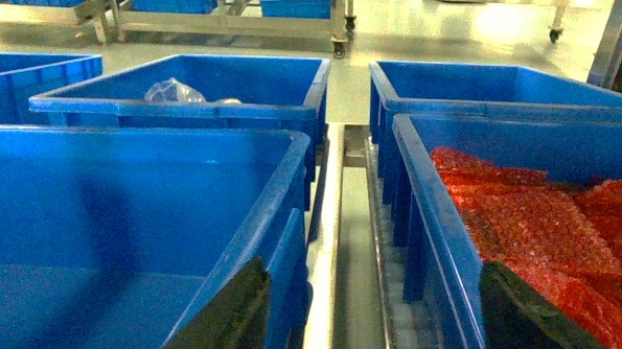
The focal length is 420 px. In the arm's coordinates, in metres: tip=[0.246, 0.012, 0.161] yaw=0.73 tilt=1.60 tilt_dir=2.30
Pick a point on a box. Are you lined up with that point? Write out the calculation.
Box: pixel (131, 199)
Going straight down, the gripper lands: below the picture
Gap right in the picture ≈ -0.213 m
Gap up in the picture ≈ 0.264 m
Picture right, in the arm's axes = (cos(yaw), sin(yaw)) = (cos(0.73), sin(0.73)) = (0.745, 0.667)
Picture up, in the arm's axes = (-sin(yaw), cos(yaw)) = (-0.667, 0.745)
Move = gap right * picture right + gap up * picture up = -0.213 * (0.745, 0.667) + 0.264 * (-0.667, 0.745) = (-0.335, 0.055) m
New position = tip + move = (0.246, 0.012) + (-0.335, 0.055) = (-0.089, 0.067) m
Length of the move = sqrt((-0.335)^2 + 0.055^2) = 0.339 m
Lined up (within 0.02 m)? 0.339 >= 0.02, so no
